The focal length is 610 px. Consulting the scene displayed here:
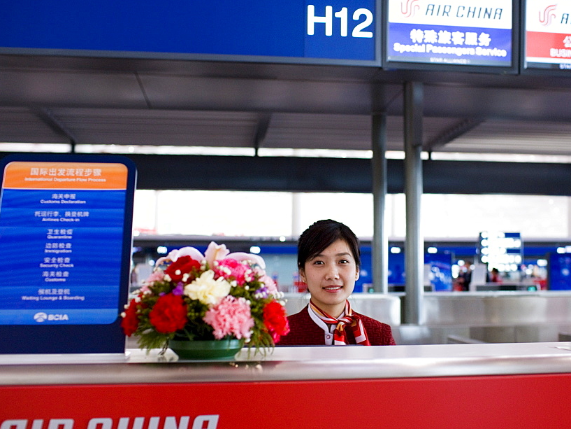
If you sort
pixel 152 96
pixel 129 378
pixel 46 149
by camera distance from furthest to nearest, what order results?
pixel 46 149 → pixel 152 96 → pixel 129 378

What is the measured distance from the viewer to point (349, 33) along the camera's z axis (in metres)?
4.69

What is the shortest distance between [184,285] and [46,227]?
0.51 m

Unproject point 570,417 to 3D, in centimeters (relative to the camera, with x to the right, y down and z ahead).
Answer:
(81, 57, 170)

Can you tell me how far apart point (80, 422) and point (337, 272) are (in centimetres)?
123

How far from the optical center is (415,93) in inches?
220

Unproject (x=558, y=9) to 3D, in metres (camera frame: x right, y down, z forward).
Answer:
(2.29, -1.72, 5.08)

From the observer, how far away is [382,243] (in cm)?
737

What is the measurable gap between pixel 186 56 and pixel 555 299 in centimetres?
511

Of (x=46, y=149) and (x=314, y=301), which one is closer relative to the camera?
(x=314, y=301)

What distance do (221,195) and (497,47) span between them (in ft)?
79.4

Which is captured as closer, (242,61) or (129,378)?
(129,378)

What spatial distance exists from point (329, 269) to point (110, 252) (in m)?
1.01

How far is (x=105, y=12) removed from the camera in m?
4.47

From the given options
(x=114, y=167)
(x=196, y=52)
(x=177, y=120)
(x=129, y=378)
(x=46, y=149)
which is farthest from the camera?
(x=46, y=149)

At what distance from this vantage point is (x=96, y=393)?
152 centimetres

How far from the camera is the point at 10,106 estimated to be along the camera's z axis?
279 inches

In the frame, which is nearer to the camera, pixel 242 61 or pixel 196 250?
pixel 196 250

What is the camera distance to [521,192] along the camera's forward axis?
9687mm

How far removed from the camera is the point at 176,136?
9.19 meters

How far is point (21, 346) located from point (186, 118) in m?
6.68

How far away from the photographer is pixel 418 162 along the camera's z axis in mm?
6002

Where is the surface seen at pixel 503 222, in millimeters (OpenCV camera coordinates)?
(10442, 402, 28849)
